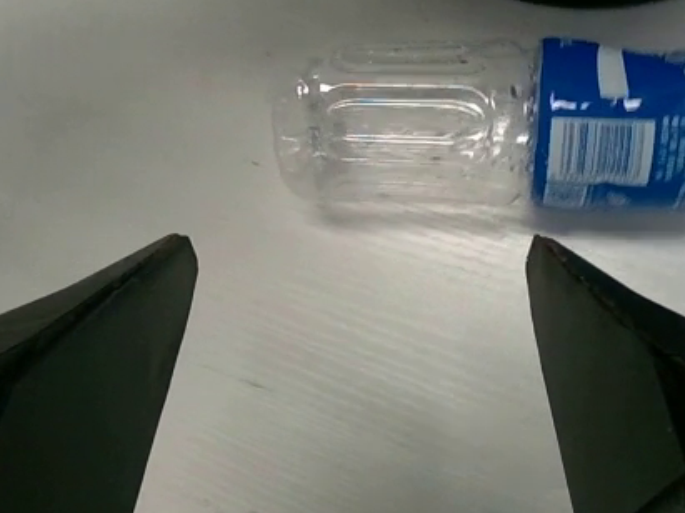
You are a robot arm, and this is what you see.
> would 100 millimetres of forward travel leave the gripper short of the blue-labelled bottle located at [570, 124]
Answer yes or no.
No.
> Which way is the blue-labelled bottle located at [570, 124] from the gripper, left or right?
Right.
